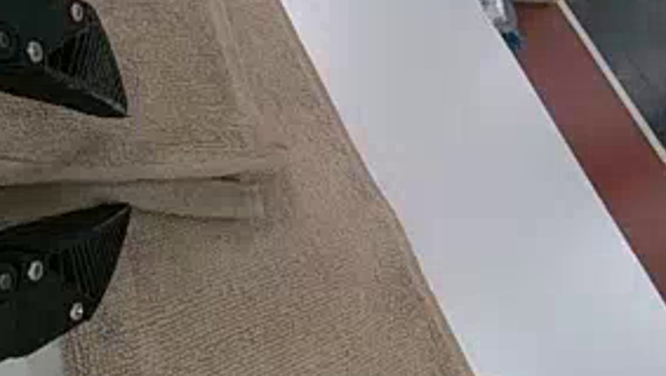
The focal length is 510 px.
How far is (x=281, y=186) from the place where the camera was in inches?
9.59

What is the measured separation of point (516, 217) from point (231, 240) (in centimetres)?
20.7

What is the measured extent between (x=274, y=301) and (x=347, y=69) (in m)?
0.169

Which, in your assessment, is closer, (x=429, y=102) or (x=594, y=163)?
(x=429, y=102)

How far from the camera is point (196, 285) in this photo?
0.206 metres

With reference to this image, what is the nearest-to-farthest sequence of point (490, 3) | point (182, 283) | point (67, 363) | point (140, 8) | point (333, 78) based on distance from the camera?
point (67, 363)
point (182, 283)
point (140, 8)
point (333, 78)
point (490, 3)

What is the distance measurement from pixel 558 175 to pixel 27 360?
36.1 cm

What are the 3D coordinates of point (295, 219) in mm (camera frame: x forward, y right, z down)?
(239, -18, 15)

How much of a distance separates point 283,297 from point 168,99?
0.103 metres

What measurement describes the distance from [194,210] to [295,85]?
99mm

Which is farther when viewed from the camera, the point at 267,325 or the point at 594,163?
the point at 594,163

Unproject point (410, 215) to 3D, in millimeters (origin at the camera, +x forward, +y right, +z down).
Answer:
(299, 44, 15)

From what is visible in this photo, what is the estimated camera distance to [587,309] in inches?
13.50

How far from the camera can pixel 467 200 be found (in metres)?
0.329

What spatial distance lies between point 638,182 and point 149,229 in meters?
2.618

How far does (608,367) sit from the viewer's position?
329 millimetres

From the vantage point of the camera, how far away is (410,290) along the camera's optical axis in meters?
0.250

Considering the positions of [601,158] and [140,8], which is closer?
[140,8]

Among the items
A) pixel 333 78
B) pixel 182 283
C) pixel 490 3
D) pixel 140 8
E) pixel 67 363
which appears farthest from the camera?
pixel 490 3

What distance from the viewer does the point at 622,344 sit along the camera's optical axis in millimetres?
346

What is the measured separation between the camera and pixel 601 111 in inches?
98.69

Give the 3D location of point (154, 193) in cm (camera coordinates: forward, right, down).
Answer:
(21.0, -7.5, 0.2)

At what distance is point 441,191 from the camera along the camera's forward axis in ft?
1.053
